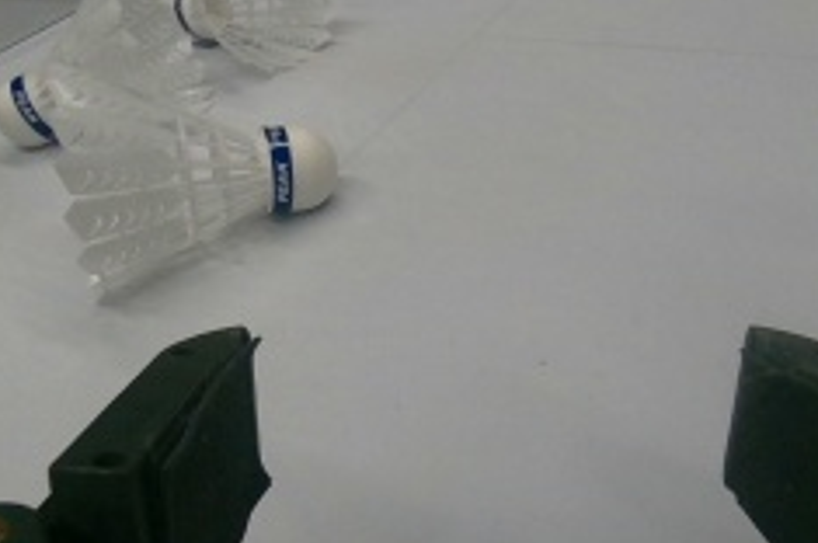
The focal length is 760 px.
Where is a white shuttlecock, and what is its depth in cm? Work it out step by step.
Pixel: (193, 175)
Edges: (72, 226), (303, 129)
Apparent size = sqrt((303 - 72)^2 + (226 - 129)^2) = 251 px
Real size: about 7.1 cm
Depth = focal length * real size / apparent size = 760 * 7.1 / 251 = 21.5 cm
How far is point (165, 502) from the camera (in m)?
0.071
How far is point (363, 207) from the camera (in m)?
0.238
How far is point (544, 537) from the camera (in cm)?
14.7
